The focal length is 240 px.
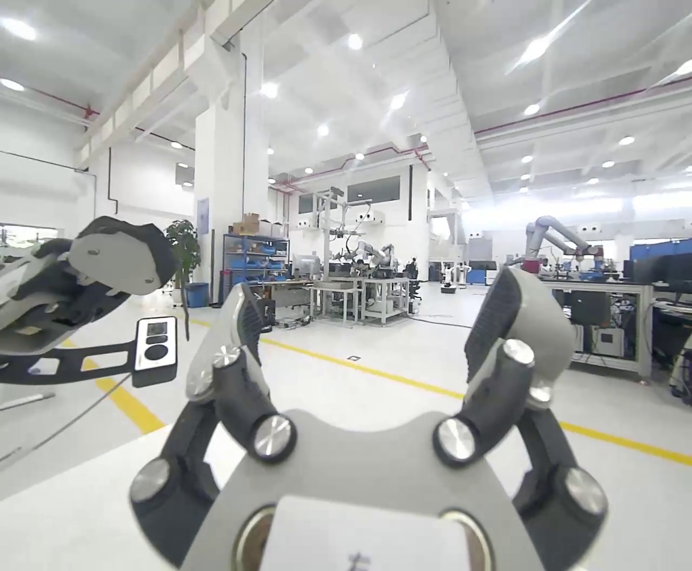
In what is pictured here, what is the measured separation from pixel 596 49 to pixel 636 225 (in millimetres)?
4307

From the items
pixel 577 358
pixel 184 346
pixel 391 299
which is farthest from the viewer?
pixel 391 299

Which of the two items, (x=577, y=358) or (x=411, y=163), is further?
(x=411, y=163)

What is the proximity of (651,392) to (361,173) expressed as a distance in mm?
7765

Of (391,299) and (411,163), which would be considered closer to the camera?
(391,299)

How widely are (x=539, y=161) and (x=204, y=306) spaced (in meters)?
9.54

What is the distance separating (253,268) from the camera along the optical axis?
5.01 meters

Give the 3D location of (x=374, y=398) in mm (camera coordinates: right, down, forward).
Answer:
(62, 1070, 1954)

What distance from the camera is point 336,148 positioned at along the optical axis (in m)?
6.96

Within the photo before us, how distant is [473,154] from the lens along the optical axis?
6953 mm

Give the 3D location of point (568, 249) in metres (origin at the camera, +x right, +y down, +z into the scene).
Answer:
(2.616, -0.235, 3.115)

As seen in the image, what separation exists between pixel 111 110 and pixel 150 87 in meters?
1.62

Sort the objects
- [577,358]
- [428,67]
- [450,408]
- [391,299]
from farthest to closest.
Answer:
[428,67] → [391,299] → [577,358] → [450,408]

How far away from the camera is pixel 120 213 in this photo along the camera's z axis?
19.978 ft

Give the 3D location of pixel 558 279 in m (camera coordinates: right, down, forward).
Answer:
(2.296, 0.146, 2.879)

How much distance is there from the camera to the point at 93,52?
15.454 ft

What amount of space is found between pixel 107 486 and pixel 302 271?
13.984 feet

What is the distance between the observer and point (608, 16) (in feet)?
13.95

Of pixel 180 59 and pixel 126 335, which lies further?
pixel 180 59

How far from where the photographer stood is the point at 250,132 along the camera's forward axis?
5171mm

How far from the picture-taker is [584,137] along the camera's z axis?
21.045 ft

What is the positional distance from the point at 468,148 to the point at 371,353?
649.1cm

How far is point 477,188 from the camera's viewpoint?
7677 millimetres
